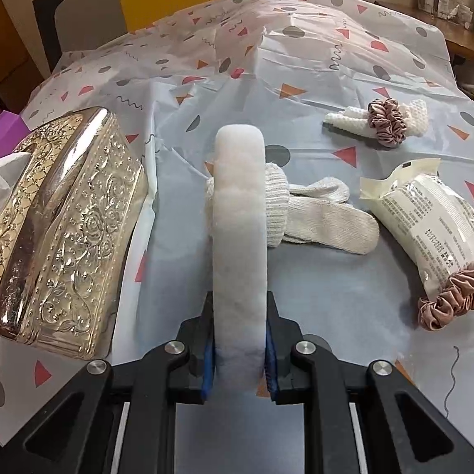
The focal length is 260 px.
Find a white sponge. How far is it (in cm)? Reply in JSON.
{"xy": [240, 239], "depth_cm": 8.0}
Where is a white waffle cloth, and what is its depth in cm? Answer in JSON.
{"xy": [353, 121], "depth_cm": 21.5}
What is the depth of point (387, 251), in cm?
16.8
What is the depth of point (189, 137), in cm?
24.9
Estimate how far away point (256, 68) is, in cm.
26.1
